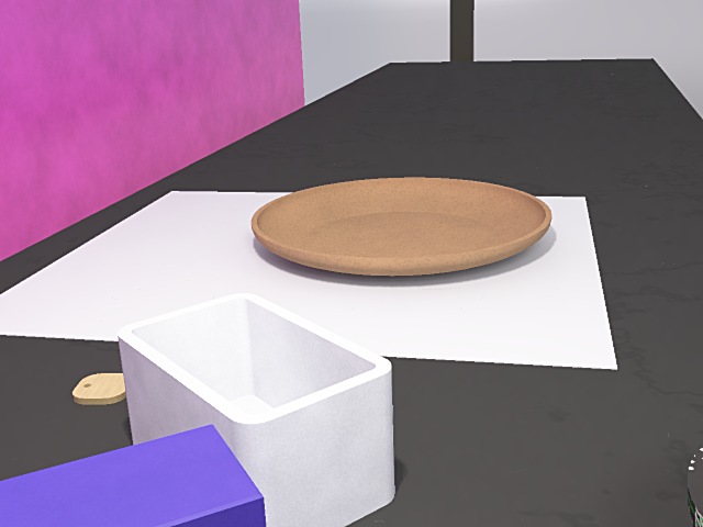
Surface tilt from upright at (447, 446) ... 90°
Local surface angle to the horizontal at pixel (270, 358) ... 90°
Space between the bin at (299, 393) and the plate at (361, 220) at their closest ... 14.5 cm
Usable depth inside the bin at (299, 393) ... 5.0 cm
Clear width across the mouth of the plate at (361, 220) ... 21.5 cm
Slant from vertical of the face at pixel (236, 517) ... 0°
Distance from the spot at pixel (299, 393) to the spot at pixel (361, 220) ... 33.6 cm
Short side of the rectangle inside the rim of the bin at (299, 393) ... 5.6 cm
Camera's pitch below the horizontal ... 19°
